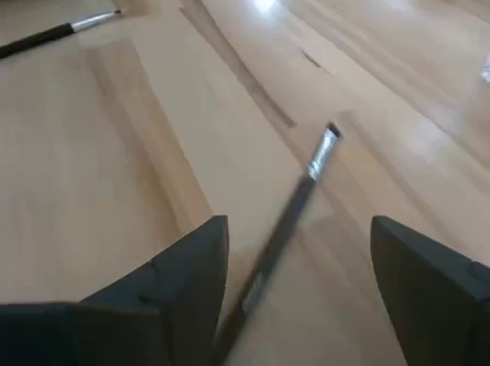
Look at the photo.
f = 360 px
[request] Looking at this photo, what's the depth of the slim dark brush @ column 298, row 195 in millimetres? Roughly is fine. Write numbers in words.
[reply] One hundred forty millimetres
